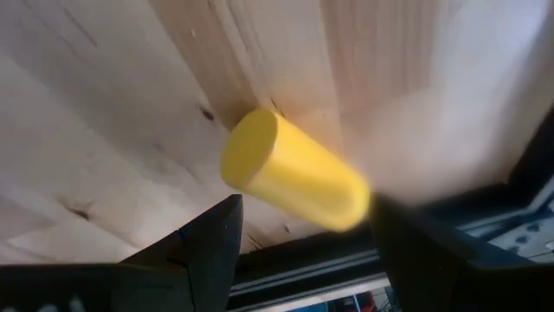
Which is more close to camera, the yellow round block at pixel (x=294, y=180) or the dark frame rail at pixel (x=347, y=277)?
the yellow round block

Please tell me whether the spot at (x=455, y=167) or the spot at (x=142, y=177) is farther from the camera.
the spot at (x=455, y=167)

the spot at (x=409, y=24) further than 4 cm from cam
yes

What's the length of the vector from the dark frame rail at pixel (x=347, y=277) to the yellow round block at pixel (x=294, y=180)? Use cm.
approximately 12.7 cm

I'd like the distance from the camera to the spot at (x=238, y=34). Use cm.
approximately 8.5 cm

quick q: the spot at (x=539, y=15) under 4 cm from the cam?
no

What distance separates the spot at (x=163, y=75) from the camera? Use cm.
approximately 9.1 cm

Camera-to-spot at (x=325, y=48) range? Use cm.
approximately 9.3 cm

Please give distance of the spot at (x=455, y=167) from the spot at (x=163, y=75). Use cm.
approximately 15.9 cm

